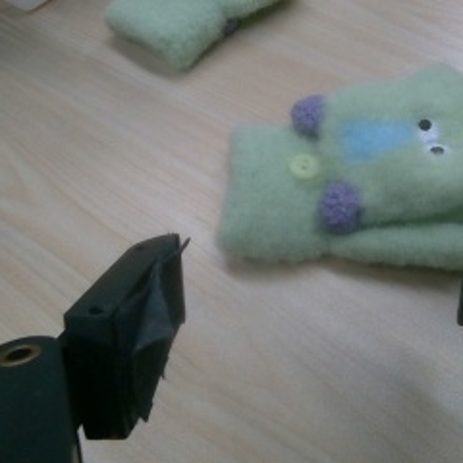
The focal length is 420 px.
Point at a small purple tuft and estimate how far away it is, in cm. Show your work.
Pixel: (338, 207)
Opposite edges: (339, 182), (339, 232)
Size in the image = 232 - 182 = 50 px
Physical size: about 1.7 cm
Distance from the camera = focal length * physical size / size in the image = 420 * 1.7 / 50 = 14.3 cm
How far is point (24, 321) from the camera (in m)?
0.147
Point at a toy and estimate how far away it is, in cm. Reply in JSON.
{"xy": [404, 166], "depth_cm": 13.5}
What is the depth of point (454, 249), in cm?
13.1
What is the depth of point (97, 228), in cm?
16.4
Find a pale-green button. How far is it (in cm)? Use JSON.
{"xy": [305, 164], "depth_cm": 15.0}
